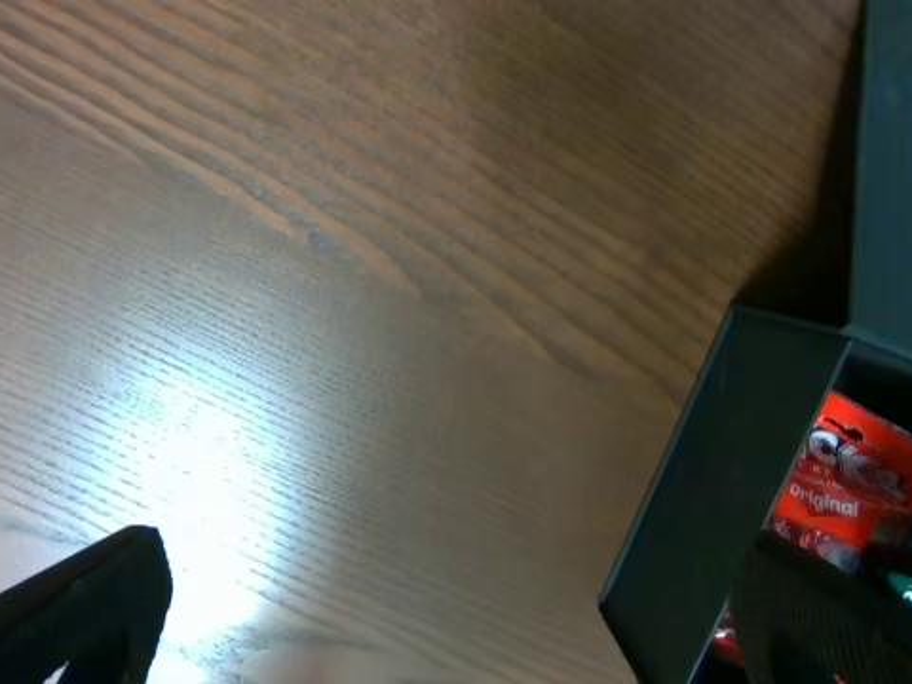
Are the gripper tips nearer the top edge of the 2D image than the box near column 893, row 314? No.
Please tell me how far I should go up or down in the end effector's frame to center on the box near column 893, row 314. The up/down move of the end effector in its own frame that lines it up with the box near column 893, row 314 is 2.5 centimetres down.
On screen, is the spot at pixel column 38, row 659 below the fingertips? Yes.
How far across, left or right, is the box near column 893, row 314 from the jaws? Roughly 18.0 centimetres to the right for the box near column 893, row 314.
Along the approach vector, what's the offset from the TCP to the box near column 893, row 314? 15.4 centimetres.
